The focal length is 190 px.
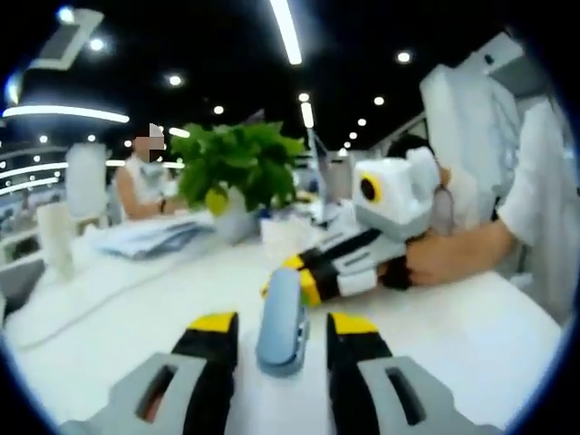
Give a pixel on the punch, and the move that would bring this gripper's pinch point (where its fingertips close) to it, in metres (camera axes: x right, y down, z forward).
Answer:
(282, 317), offset (-0.001, 0.001, -0.025)

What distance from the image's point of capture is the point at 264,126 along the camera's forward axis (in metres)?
0.385

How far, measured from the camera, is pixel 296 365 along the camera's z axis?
85 millimetres

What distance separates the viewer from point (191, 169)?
350 millimetres

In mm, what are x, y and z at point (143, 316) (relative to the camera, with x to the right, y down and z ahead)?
(-142, 90, 134)

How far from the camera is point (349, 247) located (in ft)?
0.580

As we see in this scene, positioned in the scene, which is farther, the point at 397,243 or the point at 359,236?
the point at 359,236

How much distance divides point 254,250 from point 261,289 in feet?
0.464

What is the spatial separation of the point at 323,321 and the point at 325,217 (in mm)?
371

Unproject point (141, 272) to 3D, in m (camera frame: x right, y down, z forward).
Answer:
(-0.226, 0.073, 0.228)

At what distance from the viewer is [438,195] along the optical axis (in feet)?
0.496

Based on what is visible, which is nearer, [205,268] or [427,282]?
[427,282]

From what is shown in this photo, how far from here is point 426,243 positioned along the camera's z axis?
0.154m

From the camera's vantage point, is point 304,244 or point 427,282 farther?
point 304,244

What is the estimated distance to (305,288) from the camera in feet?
0.485

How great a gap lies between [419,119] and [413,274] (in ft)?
16.619

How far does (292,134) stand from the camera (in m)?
5.087

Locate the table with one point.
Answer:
[471,335]

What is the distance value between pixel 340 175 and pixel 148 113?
5.966 meters
